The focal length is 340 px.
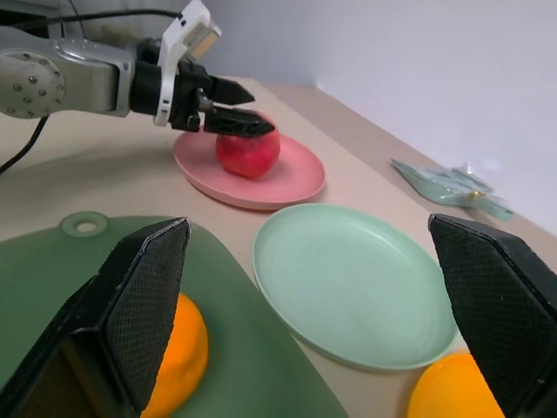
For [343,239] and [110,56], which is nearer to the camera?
[110,56]

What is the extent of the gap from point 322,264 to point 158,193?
18.7 centimetres

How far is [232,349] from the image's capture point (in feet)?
0.788

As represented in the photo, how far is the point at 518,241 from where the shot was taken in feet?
0.241

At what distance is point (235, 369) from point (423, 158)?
0.583 meters

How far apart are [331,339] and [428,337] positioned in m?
0.085

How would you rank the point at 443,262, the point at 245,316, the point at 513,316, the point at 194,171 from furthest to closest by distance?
the point at 194,171
the point at 245,316
the point at 443,262
the point at 513,316

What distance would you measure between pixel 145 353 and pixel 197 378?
0.439 ft

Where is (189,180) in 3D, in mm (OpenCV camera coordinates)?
(-95, -31, 386)

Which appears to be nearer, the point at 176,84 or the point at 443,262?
the point at 443,262

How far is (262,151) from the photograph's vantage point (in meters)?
0.403

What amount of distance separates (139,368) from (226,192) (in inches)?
13.08

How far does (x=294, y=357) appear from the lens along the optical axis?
24.7 centimetres

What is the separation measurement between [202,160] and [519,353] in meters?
0.407

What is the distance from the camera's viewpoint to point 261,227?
338 millimetres

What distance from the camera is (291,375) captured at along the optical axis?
0.235 meters

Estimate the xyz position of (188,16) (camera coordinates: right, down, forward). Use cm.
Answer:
(-7.7, -17.2, 30.7)

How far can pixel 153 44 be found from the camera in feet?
1.121

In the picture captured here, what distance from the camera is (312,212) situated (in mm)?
396

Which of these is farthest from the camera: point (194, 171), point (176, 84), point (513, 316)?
point (194, 171)

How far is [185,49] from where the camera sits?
1.015 feet

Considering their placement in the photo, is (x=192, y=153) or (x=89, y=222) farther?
(x=192, y=153)

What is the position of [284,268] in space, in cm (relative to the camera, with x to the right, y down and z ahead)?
(0.9, 5.6, 31.9)
